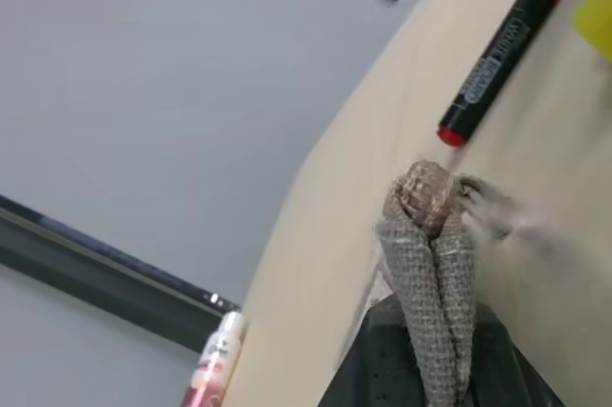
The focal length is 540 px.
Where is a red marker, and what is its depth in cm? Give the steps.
Location: (509, 44)
Edge pixels: (497, 33), (525, 50)
Apparent size = √((525 − 497)² + (50 − 33)²) = 33 px
Physical size ≈ 1.5 cm
Depth = focal length × physical size ÷ apparent size = 540 × 1.5 ÷ 33 = 24.5 cm
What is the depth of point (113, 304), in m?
0.819
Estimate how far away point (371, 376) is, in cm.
6.5
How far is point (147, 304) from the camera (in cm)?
82.4
